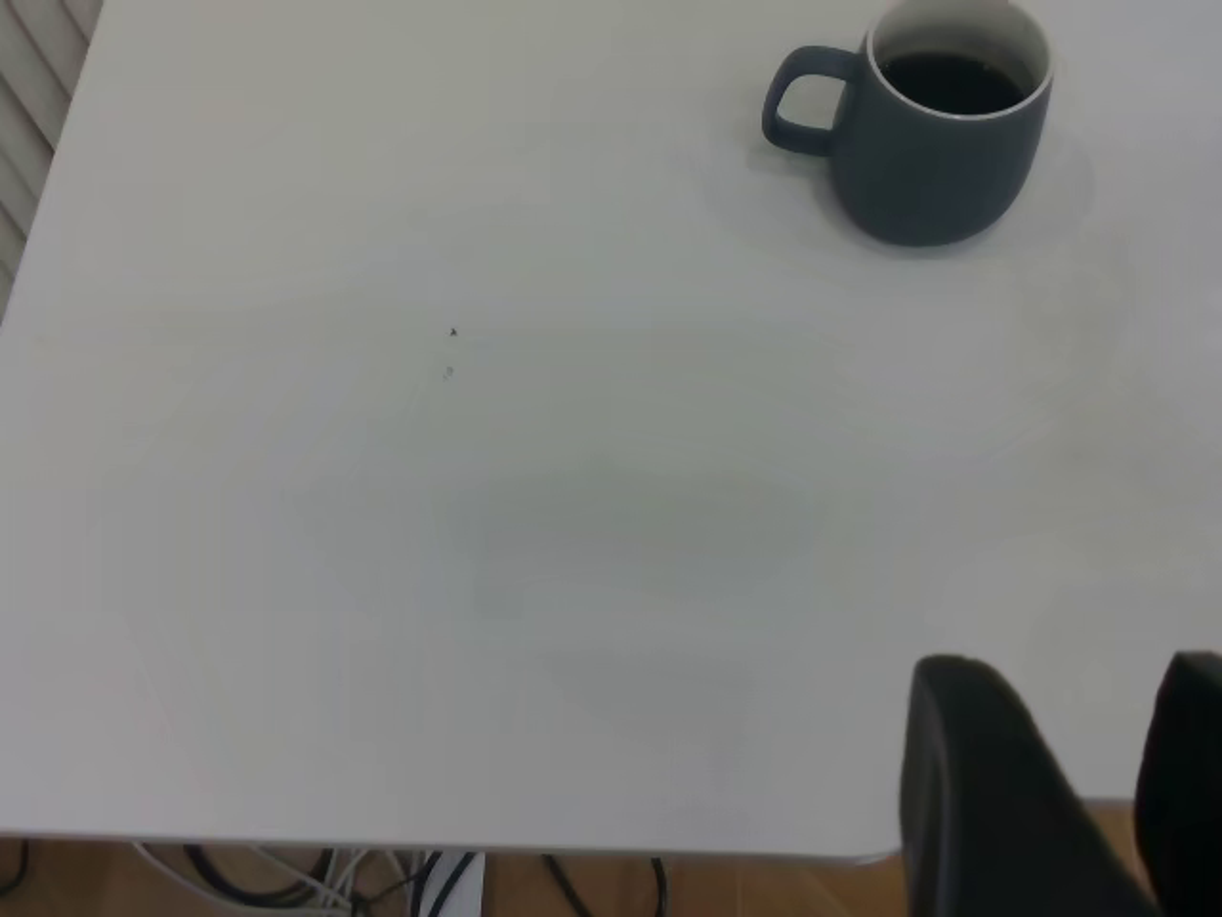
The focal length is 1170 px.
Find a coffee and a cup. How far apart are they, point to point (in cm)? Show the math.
Coffee: at (951, 85), depth ≈ 55.4 cm
Cup: at (930, 142), depth ≈ 50.6 cm
Gap in the image plane ≈ 4.6 cm
Depth gap = 55.4 − 50.6 = 4.8 cm
Distance = √(gap in the image plane² + depth gap²) = √(4.6² + 4.8²) = 6.6 cm
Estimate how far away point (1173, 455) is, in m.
0.519
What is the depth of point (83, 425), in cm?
54.5
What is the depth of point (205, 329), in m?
0.565
